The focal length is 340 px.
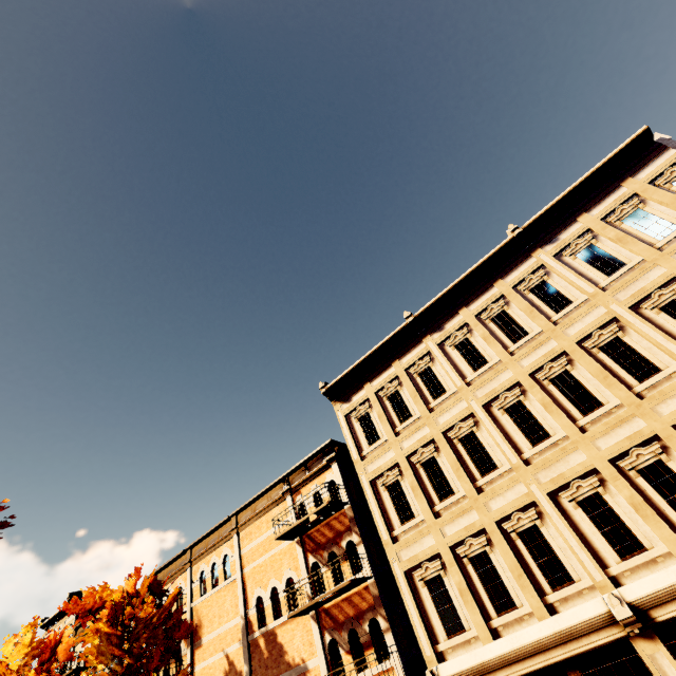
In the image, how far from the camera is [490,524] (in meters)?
9.73

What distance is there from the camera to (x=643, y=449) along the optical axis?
8.40m

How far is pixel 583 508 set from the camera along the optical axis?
28.8 feet

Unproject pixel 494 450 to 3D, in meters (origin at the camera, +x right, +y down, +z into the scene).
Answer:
(4.94, 3.54, 10.64)

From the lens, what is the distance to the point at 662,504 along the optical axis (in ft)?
25.9

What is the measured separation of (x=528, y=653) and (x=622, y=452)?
539 centimetres

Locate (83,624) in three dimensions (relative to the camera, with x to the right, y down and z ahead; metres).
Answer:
(-9.06, 10.23, 12.05)

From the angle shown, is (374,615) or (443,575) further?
(374,615)

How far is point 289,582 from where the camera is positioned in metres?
14.5

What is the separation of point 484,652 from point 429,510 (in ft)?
11.3

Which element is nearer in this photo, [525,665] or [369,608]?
[525,665]

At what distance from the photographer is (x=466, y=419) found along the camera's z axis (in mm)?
11586

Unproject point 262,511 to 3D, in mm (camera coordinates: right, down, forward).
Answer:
(-3771, 8675, 16875)

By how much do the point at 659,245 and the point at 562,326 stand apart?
11.4ft

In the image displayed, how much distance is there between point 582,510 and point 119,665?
1653 centimetres

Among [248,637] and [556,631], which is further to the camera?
[248,637]

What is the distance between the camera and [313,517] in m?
14.9

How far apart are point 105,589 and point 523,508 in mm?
15189

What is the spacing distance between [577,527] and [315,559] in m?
9.84

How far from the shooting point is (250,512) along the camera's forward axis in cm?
1739

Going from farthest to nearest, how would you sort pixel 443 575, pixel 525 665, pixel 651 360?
pixel 443 575
pixel 651 360
pixel 525 665

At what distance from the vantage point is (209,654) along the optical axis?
15.4 metres

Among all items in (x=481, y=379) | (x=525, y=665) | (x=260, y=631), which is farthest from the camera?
(x=260, y=631)
